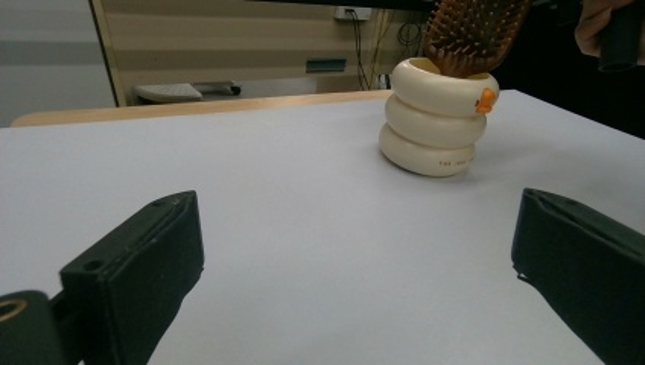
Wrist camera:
the cream holder_width:
0.093 m.
